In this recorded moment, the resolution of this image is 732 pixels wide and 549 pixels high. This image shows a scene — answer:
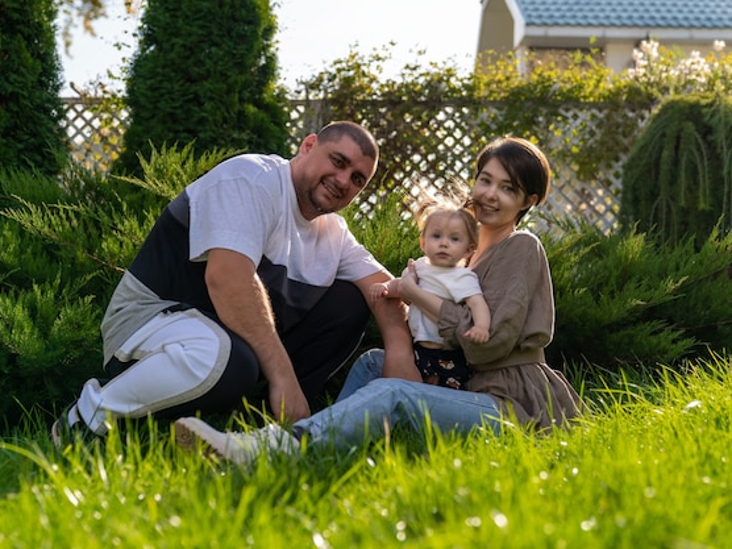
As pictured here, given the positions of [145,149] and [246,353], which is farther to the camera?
[145,149]

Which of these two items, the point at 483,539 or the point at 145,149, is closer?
the point at 483,539

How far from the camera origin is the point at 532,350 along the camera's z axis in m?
3.58

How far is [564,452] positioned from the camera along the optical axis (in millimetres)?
2899

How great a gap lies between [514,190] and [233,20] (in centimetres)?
437

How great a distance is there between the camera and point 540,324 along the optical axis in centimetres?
351

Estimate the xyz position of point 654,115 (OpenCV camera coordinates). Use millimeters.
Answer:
(2098, -1157, 7503)

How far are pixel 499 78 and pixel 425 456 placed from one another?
6.86 m

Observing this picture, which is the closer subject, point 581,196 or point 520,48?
point 581,196

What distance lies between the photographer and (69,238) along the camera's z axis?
4.55 metres

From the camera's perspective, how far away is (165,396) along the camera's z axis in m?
3.39

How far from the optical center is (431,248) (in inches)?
145

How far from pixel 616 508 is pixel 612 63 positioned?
1614cm

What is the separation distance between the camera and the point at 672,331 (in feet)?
17.1

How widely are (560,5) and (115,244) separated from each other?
1423 centimetres

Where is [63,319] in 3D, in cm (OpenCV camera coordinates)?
(-117, 17, 400)

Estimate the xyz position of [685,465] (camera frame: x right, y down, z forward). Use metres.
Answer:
(0.78, 0.47, 2.52)

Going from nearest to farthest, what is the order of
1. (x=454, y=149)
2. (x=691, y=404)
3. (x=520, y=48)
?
(x=691, y=404)
(x=454, y=149)
(x=520, y=48)

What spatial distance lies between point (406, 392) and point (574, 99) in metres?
6.74

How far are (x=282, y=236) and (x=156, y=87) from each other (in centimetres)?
403

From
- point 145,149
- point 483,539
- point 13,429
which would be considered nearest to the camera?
point 483,539

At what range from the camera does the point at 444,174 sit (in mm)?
9027

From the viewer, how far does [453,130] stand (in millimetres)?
9215
